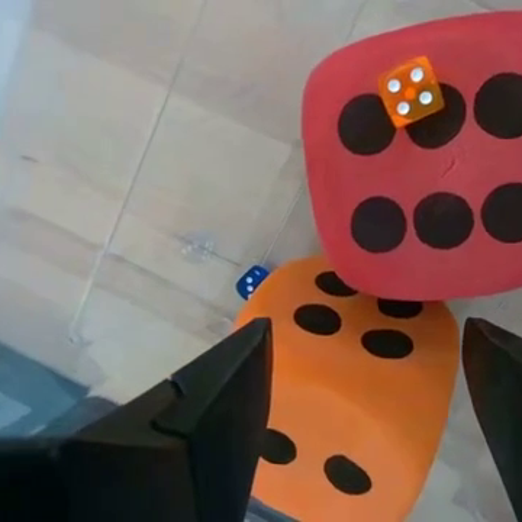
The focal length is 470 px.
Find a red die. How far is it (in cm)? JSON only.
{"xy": [450, 195], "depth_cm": 13.4}
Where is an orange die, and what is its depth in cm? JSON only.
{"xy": [411, 93], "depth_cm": 12.3}
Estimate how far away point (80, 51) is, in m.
0.231
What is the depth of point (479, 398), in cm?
9.9
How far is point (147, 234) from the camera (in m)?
0.251
